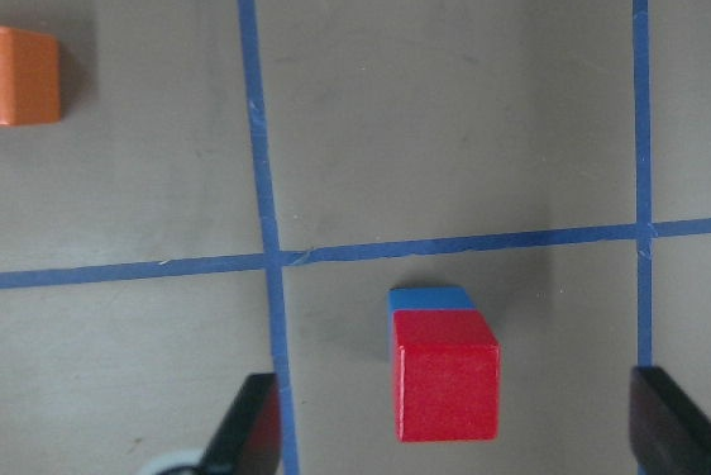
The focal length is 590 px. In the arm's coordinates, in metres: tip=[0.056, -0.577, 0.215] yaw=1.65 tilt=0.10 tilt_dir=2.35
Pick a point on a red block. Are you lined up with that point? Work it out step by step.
Red block: at (445, 348)
Where the gripper would land: (403, 247)
Gap right in the picture ≈ 0.013 m
Gap up in the picture ≈ -0.029 m
Picture right, in the arm's axes = (cos(yaw), sin(yaw)) = (cos(1.65), sin(1.65)) = (-0.079, 0.997)
Picture up, in the arm's axes = (-sin(yaw), cos(yaw)) = (-0.997, -0.079)
Move = gap right · picture right + gap up · picture up = 0.013 · (-0.079, 0.997) + (-0.029) · (-0.997, -0.079) = (0.028, 0.015) m
Target = tip + move = (0.056, -0.577) + (0.028, 0.015) = (0.084, -0.562) m
Distance to move = √(0.028² + 0.015²) = 0.032 m
Lined up (within 0.02 m)? 0.032 ≥ 0.02, so no
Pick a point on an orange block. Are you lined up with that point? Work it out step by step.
Orange block: at (29, 53)
Where the gripper would land: (403, 247)
Gap right in the picture ≈ -0.196 m
Gap up in the picture ≈ 0.117 m
Picture right, in the arm's axes = (cos(yaw), sin(yaw)) = (cos(1.65), sin(1.65)) = (-0.079, 0.997)
Picture up, in the arm's axes = (-sin(yaw), cos(yaw)) = (-0.997, -0.079)
Move = gap right · picture right + gap up · picture up = -0.196 · (-0.079, 0.997) + 0.117 · (-0.997, -0.079) = (-0.101, -0.205) m
Target = tip + move = (0.056, -0.577) + (-0.101, -0.205) = (-0.045, -0.782) m
Distance to move = √((-0.101)² + (-0.205)²) = 0.229 m
Lined up (within 0.02 m)? 0.229 ≥ 0.02, so no
